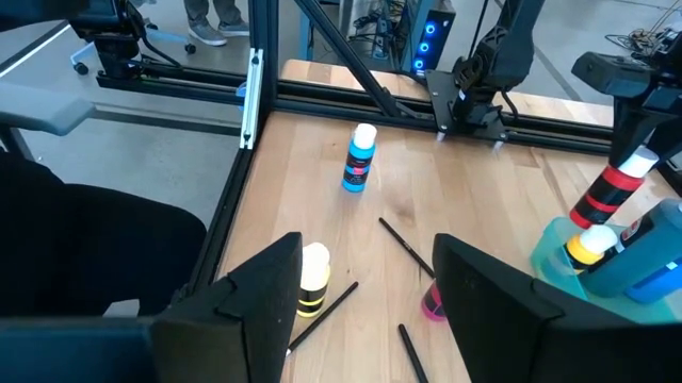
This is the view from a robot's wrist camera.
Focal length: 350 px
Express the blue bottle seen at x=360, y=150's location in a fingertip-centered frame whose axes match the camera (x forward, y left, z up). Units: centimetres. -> [33.3, -1.7, 6.8]
